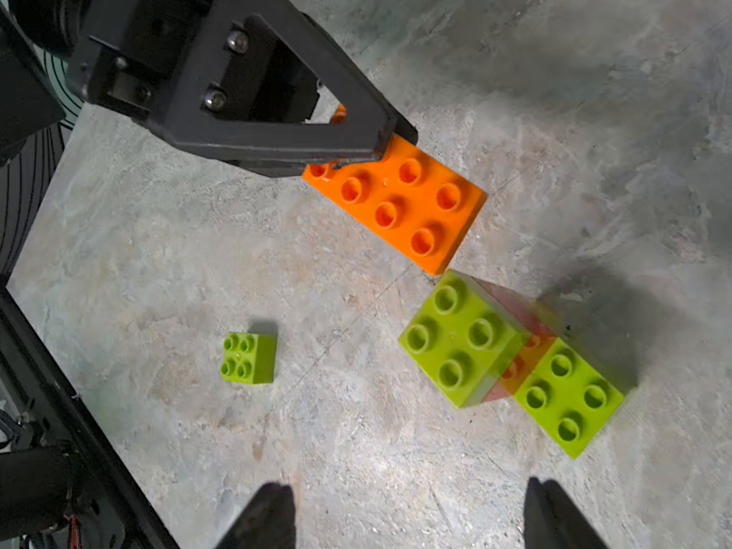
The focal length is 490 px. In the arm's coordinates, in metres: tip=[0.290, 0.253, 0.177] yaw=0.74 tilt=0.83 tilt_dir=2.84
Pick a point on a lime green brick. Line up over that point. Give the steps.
Lime green brick: pixel (465, 338)
Going straight down, the gripper lands at: (545, 426)
Error right in the image ≈ -0.013 m
Error up in the image ≈ 0.032 m
Image right, in the arm's axes = (cos(yaw), sin(yaw)) = (cos(0.74), sin(0.74)) = (0.738, 0.674)
Image up, in the arm's axes = (-sin(yaw), cos(yaw)) = (-0.674, 0.738)
Move = error right × image right + error up × image up = -0.013 × (0.738, 0.674) + 0.032 × (-0.674, 0.738) = (-0.031, 0.015) m
Goal = tip + move = (0.290, 0.253) + (-0.031, 0.015) = (0.259, 0.268) m
Distance to move = √((-0.031)² + 0.015²) = 0.034 m
Already lined up (within 0.02 m)? 0.034 ≥ 0.02, so no
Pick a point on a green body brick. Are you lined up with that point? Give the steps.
Green body brick: pixel (570, 399)
Going straight down, the gripper lands at: (545, 426)
Error right in the image ≈ 0.011 m
Error up in the image ≈ 0.010 m
Image right, in the arm's axes = (cos(yaw), sin(yaw)) = (cos(0.74), sin(0.74)) = (0.738, 0.674)
Image up, in the arm's axes = (-sin(yaw), cos(yaw)) = (-0.674, 0.738)
Move = error right × image right + error up × image up = 0.011 × (0.738, 0.674) + 0.010 × (-0.674, 0.738) = (0.001, 0.015) m
Goal = tip + move = (0.290, 0.253) + (0.001, 0.015) = (0.291, 0.268) m
Distance to move = √(0.001² + 0.015²) = 0.015 m
Lined up (within 0.02 m)? 0.015 < 0.02, so yes
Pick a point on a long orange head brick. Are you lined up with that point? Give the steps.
Long orange head brick: pixel (407, 197)
Going straight down, the gripper lands at: (545, 426)
Error right in the image ≈ -0.023 m
Error up in the image ≈ 0.074 m
Image right, in the arm's axes = (cos(yaw), sin(yaw)) = (cos(0.74), sin(0.74)) = (0.738, 0.674)
Image up, in the arm's axes = (-sin(yaw), cos(yaw)) = (-0.674, 0.738)
Move = error right × image right + error up × image up = -0.023 × (0.738, 0.674) + 0.074 × (-0.674, 0.738) = (-0.067, 0.039) m
Goal = tip + move = (0.290, 0.253) + (-0.067, 0.039) = (0.223, 0.292) m
Distance to move = √((-0.067)² + 0.039²) = 0.078 m
Lined up (within 0.02 m)? 0.078 ≥ 0.02, so no
